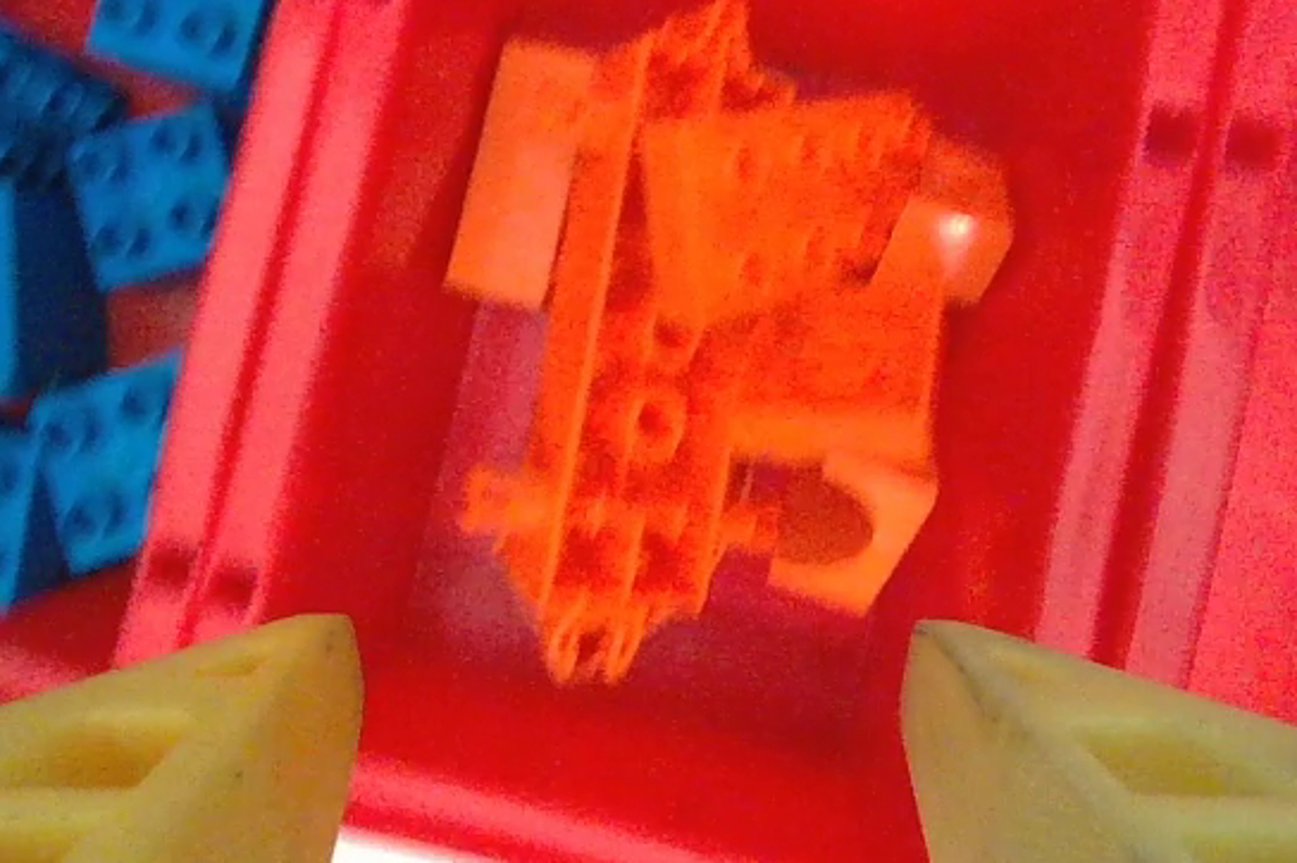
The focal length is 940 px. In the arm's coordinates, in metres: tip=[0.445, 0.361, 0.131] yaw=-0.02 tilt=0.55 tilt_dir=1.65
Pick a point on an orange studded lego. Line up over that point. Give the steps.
Orange studded lego: pixel (745, 256)
Going straight down, the gripper lands at: (654, 554)
Error right in the picture ~ 0.015 m
Error up in the picture ~ 0.049 m
Picture right, in the arm's axes = (cos(yaw), sin(yaw)) = (cos(-0.02), sin(-0.02)) = (1.000, -0.020)
Picture up, in the arm's axes = (-sin(yaw), cos(yaw)) = (0.020, 1.000)
Move = error right * picture right + error up * picture up = 0.015 * (1.000, -0.020) + 0.049 * (0.020, 1.000) = (0.016, 0.049) m
Target = tip + move = (0.445, 0.361) + (0.016, 0.049) = (0.461, 0.410) m
Length of the move = sqrt(0.016**2 + 0.049**2) = 0.052 m
Lined up before moving (within 0.02 m)? 0.052 >= 0.02, so no
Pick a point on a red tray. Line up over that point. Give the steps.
Red tray: pixel (1045, 5)
Going straight down, the gripper lands at: (654, 554)
Error right in the picture ~ 0.061 m
Error up in the picture ~ 0.088 m
Picture right, in the arm's axes = (cos(yaw), sin(yaw)) = (cos(-0.02), sin(-0.02)) = (1.000, -0.020)
Picture up, in the arm's axes = (-sin(yaw), cos(yaw)) = (0.020, 1.000)
Move = error right * picture right + error up * picture up = 0.061 * (1.000, -0.020) + 0.088 * (0.020, 1.000) = (0.063, 0.087) m
Target = tip + move = (0.445, 0.361) + (0.063, 0.087) = (0.508, 0.448) m
Length of the move = sqrt(0.063**2 + 0.087**2) = 0.107 m
Lined up before moving (within 0.02 m)? 0.107 >= 0.02, so no
